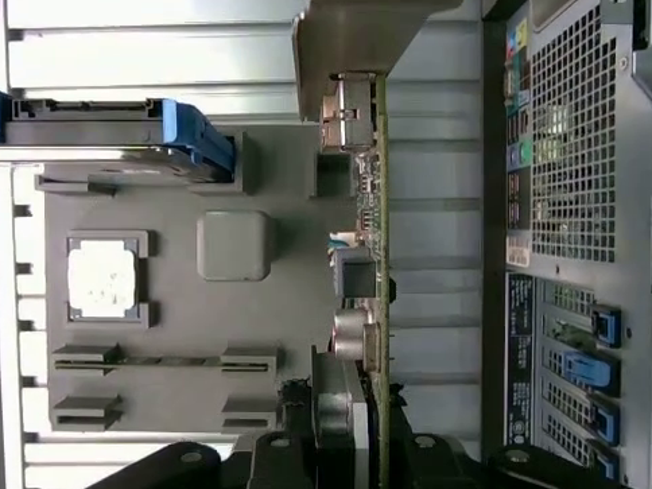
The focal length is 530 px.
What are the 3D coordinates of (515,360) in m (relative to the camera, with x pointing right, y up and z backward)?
(0.124, -0.076, -0.349)

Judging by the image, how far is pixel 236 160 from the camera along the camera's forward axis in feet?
1.041

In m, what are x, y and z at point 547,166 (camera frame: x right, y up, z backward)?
(0.118, 0.042, -0.285)

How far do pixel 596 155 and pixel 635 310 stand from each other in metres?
0.071

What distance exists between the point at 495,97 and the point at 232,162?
6.77 inches

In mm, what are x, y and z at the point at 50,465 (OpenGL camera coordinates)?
(-197, -158, -370)

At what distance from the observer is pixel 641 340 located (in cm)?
20.1

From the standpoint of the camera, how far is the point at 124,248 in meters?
0.342

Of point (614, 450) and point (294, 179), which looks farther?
point (294, 179)

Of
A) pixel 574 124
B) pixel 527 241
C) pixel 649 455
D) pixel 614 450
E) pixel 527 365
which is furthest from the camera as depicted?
pixel 527 365

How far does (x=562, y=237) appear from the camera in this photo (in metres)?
0.268

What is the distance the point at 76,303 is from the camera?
34.1 centimetres

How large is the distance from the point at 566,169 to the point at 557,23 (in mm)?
76

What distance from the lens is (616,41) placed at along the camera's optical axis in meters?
0.220

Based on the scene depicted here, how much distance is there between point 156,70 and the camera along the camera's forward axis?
0.359m

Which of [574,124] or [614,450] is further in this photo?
[574,124]

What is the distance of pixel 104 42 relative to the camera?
35.8 centimetres

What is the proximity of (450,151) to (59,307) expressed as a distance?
28.4cm

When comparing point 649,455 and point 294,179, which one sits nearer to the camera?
point 649,455

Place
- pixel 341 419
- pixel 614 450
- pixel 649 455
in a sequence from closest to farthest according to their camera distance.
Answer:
pixel 341 419
pixel 649 455
pixel 614 450

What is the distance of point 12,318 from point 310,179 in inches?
9.18

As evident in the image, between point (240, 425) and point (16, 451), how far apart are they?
0.171 meters

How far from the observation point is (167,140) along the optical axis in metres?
0.195
